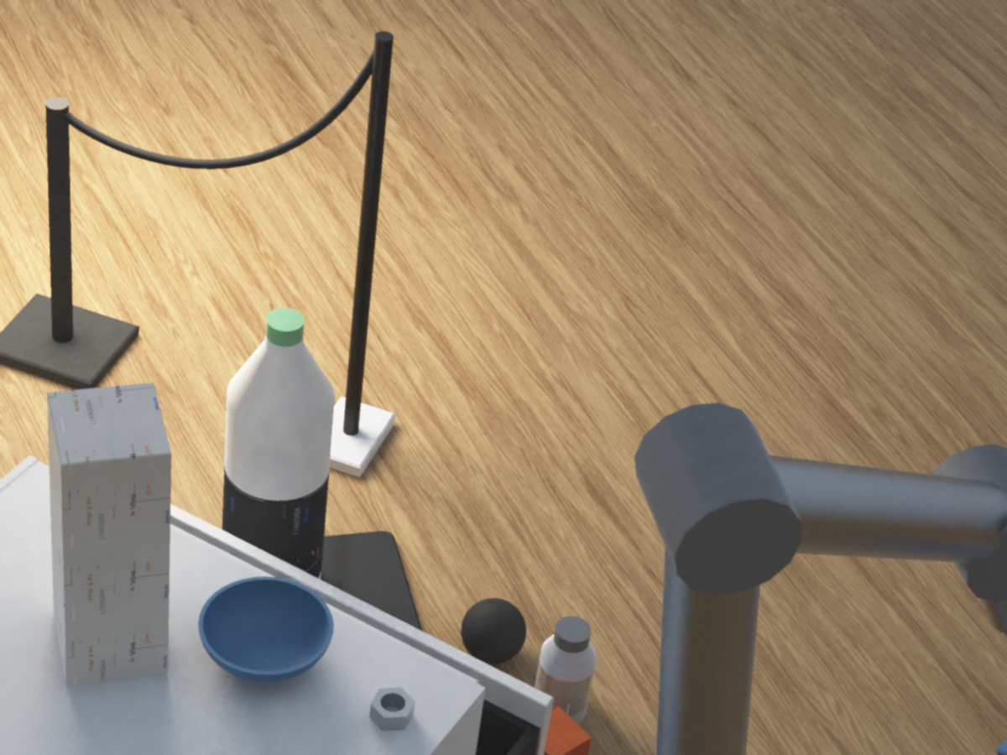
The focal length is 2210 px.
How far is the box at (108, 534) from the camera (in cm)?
144.2
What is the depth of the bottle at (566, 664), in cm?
194.0
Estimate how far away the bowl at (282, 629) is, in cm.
147.9
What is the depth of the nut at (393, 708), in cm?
149.0
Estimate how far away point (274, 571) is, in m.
1.78
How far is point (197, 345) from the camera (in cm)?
221.2
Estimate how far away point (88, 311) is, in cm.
221.0
